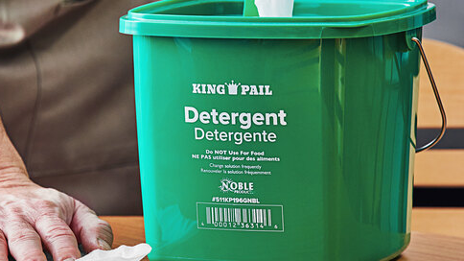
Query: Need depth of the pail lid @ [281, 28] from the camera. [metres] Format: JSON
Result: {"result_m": 0.94}
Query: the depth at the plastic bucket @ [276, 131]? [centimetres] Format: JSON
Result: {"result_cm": 95}
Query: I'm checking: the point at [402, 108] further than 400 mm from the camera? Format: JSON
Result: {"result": true}
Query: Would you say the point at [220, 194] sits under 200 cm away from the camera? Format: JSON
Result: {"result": true}
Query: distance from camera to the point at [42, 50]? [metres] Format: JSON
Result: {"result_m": 1.43}
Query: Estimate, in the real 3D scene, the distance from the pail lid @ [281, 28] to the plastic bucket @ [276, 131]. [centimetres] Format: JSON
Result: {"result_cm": 7}
